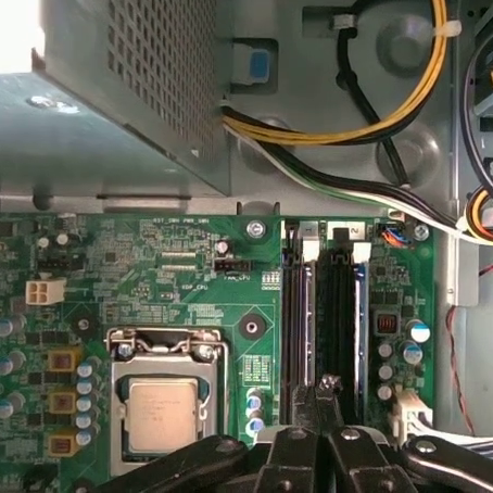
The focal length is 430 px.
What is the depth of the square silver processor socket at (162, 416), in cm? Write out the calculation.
Physical span ≈ 3.1 cm
Opposite edges: (126, 416), (197, 416)
Span in pixels = 197 − 126 = 71 px
Depth = focal length × physical span / span in pixels = 430 × 3.1 / 71 = 18.8 cm
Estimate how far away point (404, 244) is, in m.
0.19
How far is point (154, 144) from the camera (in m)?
0.09
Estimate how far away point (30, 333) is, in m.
0.19
